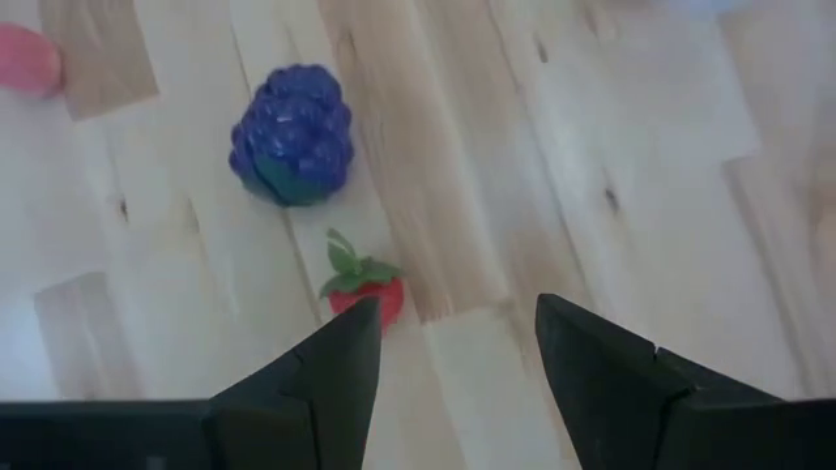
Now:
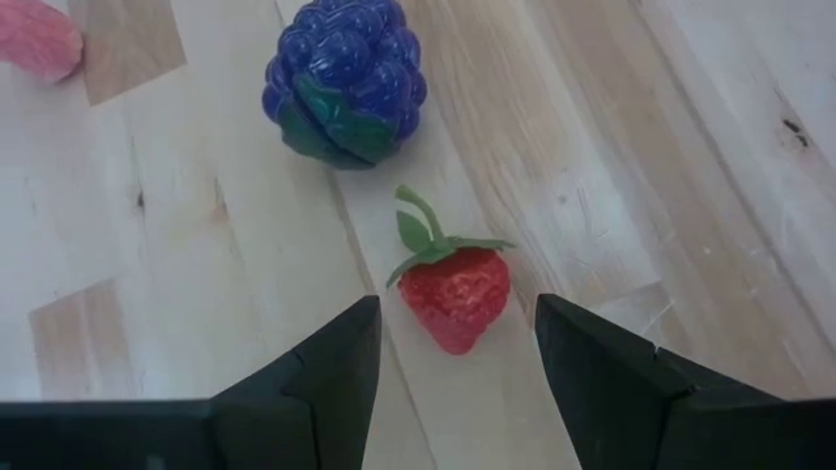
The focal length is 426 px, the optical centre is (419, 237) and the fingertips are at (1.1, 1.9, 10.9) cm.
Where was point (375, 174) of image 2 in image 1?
[315, 205]
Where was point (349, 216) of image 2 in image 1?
[294, 237]
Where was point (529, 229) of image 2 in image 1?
[425, 255]
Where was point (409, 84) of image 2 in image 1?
[339, 154]
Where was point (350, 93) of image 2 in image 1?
[294, 165]
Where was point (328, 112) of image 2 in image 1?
[278, 180]
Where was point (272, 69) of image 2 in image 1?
[237, 136]
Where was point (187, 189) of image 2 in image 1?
[163, 204]
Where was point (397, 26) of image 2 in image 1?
[334, 108]
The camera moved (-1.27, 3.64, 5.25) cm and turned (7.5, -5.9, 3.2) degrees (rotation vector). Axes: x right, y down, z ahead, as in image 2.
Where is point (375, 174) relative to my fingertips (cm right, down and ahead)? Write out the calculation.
Match in image 1: (315, 205)
Lens distortion: small
With the camera's turn undone = (315, 205) rotated by (-7.5, 5.9, -3.2) degrees = (361, 265)
Disparity in y = 265 − 174 = 91 px
Pixels from centre = 265 − 237 = 28 px
Depth = (focal length × move down − pixels from centre × move ahead) / disparity = (426 × 3.64 − 28 × 5.25) / 91 = (1550.64 − 147) / 91 = 1403.64 / 91 = 15.4 cm
Right of the camera = (x − centre x) × depth / focal length = (375 − 419) × 15.4 / 426 = -1.6 cm
Down from the camera = (y − centre y) × depth / focal length = (174 − 237) × 15.4 / 426 = -2.3 cm
Offset = (right, down, depth) − fingertips = (-1.6, -2.3, 15.4) − (1.1, 1.9, 10.9) = (-2.7, -4.2, 4.5) cm
Between the fingers? no
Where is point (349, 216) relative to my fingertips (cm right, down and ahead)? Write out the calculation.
Match in image 1: (294, 237)
Lens distortion: small
With the camera's turn undone = (294, 237) rotated by (-7.5, 5.9, -3.2) degrees = (341, 298)
Disparity in y = 298 − 216 = 82 px
Pixels from centre = 298 − 237 = 61 px
Depth = (focal length × move down − pixels from centre × move ahead) / disparity = (426 × 3.64 − 61 × 5.25) / 82 = (1550.64 − 320.25) / 82 = 1230.39 / 82 = 15.0 cm
Right of the camera = (x − centre x) × depth / focal length = (349 − 419) × 15.0 / 426 = -2.5 cm
Down from the camera = (y − centre y) × depth / focal length = (216 − 237) × 15.0 / 426 = -0.7 cm
Offset = (right, down, depth) − fingertips = (-2.5, -0.7, 15.0) − (1.1, 1.9, 10.9) = (-3.6, -2.6, 4.1) cm
Between the fingers? no
